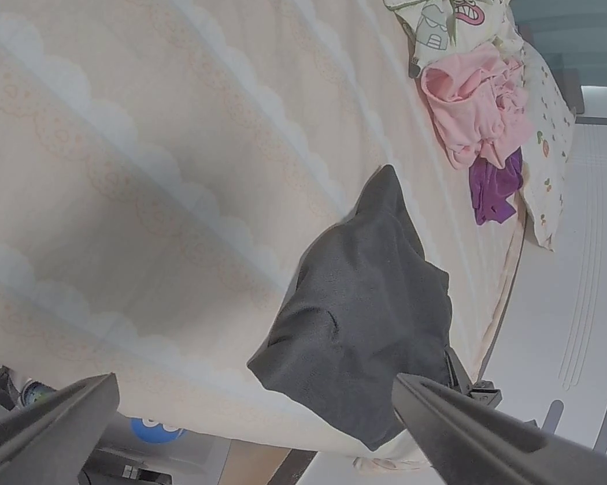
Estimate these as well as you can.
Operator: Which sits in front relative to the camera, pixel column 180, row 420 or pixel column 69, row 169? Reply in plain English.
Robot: Of pixel column 69, row 169 and pixel column 180, row 420, the one nearer the lens is pixel column 69, row 169.
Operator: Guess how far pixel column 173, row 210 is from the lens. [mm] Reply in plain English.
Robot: The distance between the lens and pixel column 173, row 210 is 138 mm.
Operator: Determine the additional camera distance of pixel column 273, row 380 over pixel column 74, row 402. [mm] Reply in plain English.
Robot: Compared with pixel column 74, row 402, pixel column 273, row 380 is farther from the lens by 118 mm.
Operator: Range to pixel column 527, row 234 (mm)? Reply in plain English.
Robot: Pixel column 527, row 234 has a depth from the camera of 946 mm.
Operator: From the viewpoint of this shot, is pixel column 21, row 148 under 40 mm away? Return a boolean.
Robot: false
